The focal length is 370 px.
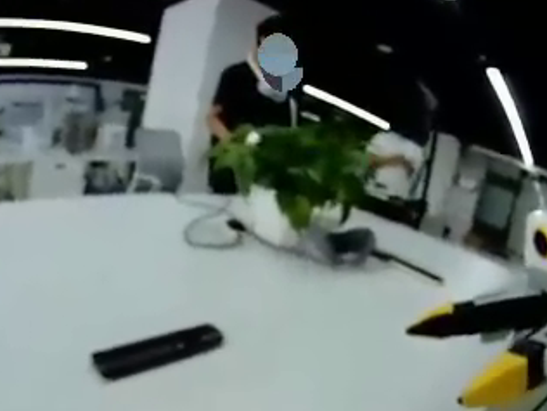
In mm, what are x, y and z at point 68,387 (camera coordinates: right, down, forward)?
(-187, 157, 265)

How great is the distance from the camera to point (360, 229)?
83.9 cm

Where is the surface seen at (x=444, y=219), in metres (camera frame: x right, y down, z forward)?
(2.178, 0.080, 4.374)

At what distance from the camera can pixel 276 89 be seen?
1.612 m

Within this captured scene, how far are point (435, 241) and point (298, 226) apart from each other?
893 millimetres

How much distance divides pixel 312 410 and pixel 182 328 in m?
0.189

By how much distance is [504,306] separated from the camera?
260 millimetres

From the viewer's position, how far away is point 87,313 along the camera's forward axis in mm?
402

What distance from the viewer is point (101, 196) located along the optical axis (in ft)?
3.650

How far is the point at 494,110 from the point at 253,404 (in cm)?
472.0

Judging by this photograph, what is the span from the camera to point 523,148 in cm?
381.9

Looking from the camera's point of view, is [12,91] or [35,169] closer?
[35,169]

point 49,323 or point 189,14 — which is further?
point 189,14

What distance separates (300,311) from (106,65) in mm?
4476

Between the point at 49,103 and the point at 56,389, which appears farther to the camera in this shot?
the point at 49,103

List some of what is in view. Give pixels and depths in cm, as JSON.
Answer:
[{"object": "remote", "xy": [160, 351], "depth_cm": 34.1}]

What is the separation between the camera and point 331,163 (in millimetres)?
771

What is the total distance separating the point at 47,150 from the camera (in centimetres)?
230.3
